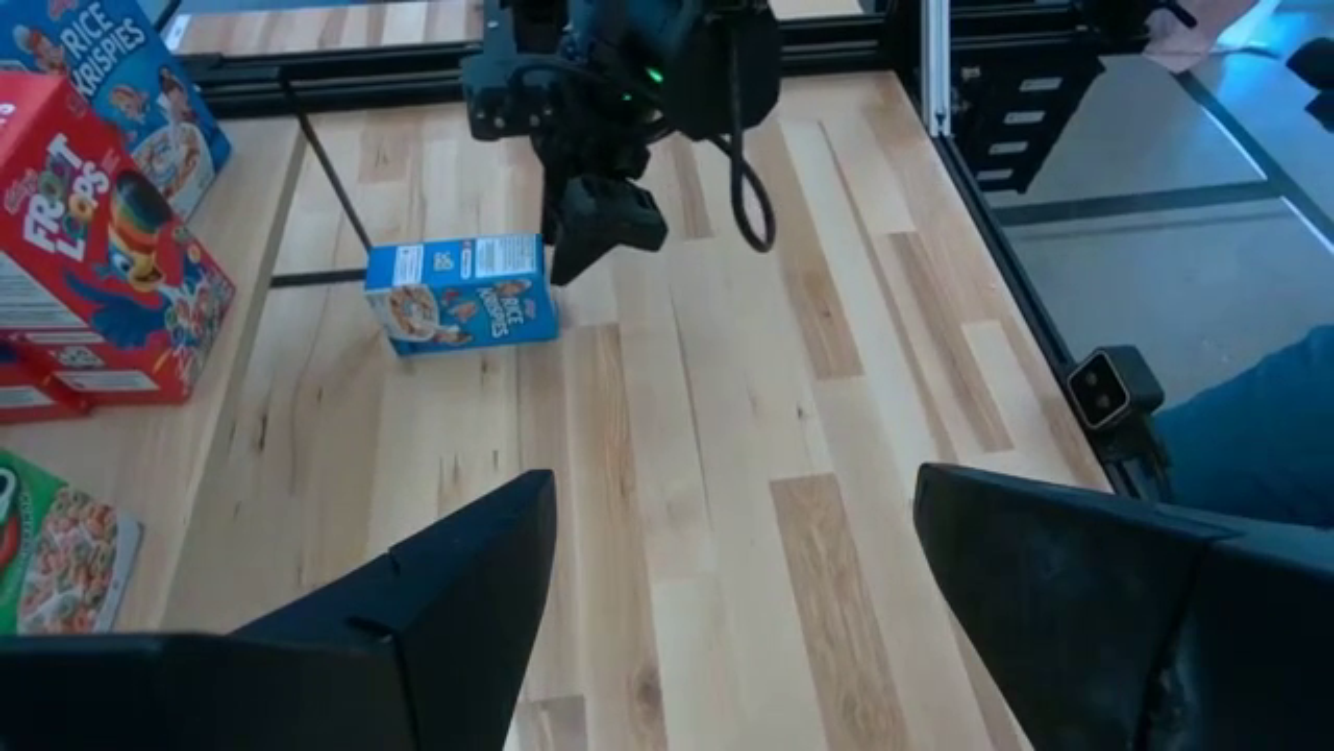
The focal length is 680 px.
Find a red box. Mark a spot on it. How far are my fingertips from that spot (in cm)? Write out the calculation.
Where the fingertips would meet: pixel (736, 499), depth ≈ 11.0 cm
Red box: pixel (117, 293), depth ≈ 27.0 cm
Forward = object depth − fingertip depth = 27.0 − 11.0 = 16.0 cm
Right of the fingertips ≈ -23.5 cm
Down from the fingertips ≈ -5.5 cm
Distance = √(forward² + right² + down²) = √(16.0² + (-23.5)² + (-5.5)²) = 29.0 cm
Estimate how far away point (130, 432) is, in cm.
30.3
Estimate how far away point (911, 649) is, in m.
0.402
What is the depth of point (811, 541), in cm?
43.8
